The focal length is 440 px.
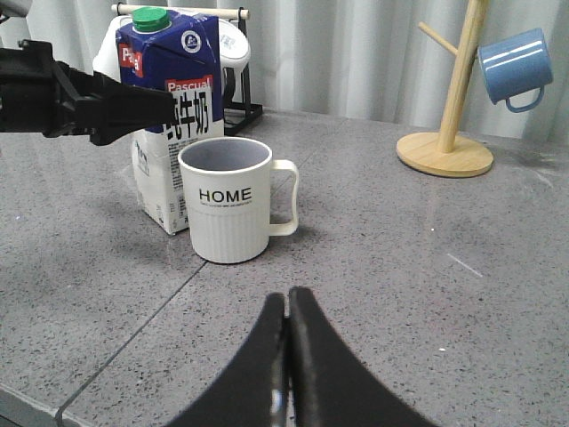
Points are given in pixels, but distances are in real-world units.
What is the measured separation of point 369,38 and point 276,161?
17.05 inches

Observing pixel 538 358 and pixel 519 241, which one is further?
pixel 519 241

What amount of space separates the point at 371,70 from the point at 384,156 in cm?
20.3

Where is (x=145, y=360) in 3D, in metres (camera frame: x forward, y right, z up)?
(0.310, -0.096, -0.111)

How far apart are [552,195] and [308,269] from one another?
0.333 meters

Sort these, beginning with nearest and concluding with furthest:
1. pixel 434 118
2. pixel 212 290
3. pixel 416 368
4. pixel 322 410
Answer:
pixel 322 410 → pixel 416 368 → pixel 212 290 → pixel 434 118

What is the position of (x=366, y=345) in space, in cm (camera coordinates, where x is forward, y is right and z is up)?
(32.4, 6.2, -10.5)

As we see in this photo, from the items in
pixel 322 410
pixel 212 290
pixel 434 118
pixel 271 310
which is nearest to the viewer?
pixel 322 410

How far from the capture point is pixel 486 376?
0.988 feet

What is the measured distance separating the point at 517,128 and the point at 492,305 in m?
0.474

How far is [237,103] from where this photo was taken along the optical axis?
781 millimetres

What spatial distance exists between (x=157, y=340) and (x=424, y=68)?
0.606 meters

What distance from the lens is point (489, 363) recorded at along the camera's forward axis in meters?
0.311

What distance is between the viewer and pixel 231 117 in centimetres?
75.0

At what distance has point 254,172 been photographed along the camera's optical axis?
364 mm

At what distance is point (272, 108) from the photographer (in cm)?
81.2

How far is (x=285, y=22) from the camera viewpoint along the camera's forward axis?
0.754 metres

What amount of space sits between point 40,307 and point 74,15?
803 mm

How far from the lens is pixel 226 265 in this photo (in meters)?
0.403

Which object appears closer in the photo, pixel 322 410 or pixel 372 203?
pixel 322 410

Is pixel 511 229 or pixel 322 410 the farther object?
pixel 511 229

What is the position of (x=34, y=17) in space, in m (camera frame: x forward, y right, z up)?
(0.963, -0.540, 0.405)

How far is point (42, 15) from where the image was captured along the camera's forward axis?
953mm
